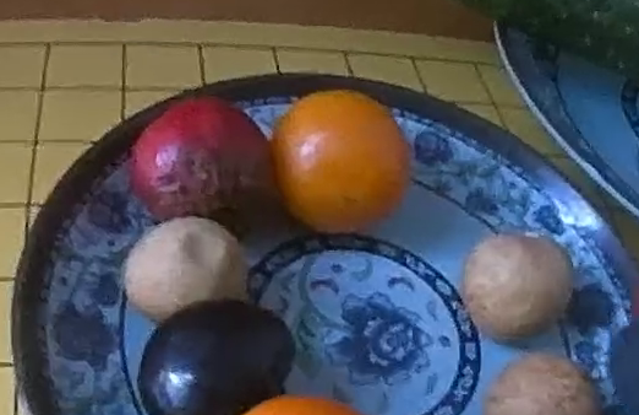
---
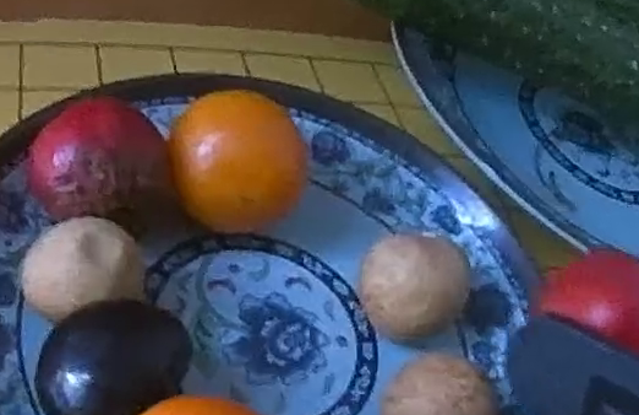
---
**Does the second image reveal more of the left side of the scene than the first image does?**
No.

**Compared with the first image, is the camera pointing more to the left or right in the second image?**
Right.

